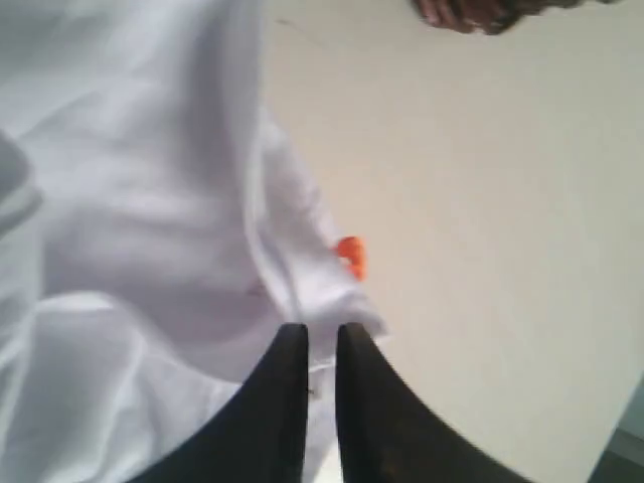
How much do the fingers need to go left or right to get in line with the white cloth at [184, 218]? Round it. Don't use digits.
Left five centimetres.
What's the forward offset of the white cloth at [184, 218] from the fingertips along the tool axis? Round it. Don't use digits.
Seven centimetres.
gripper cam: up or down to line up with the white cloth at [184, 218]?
Up.
